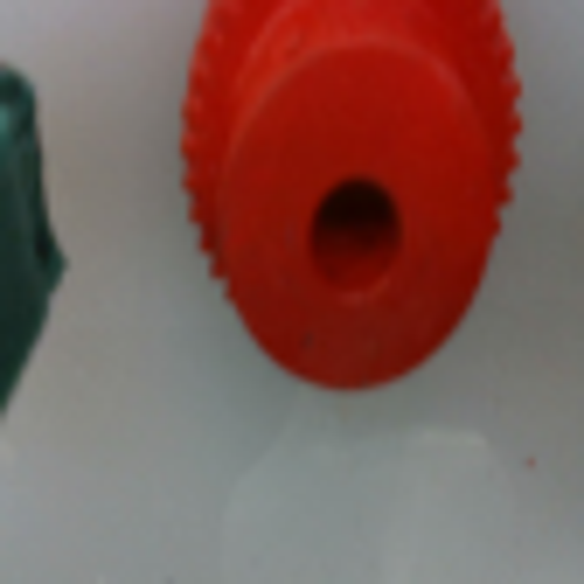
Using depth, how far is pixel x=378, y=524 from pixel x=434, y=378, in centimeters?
8.4
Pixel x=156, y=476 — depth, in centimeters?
24.3
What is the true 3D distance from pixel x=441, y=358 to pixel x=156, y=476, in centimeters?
14.6
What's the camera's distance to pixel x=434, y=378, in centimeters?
22.2
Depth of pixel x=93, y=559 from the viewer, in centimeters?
26.2
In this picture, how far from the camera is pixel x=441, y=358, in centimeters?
21.9
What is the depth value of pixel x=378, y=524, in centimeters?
24.6
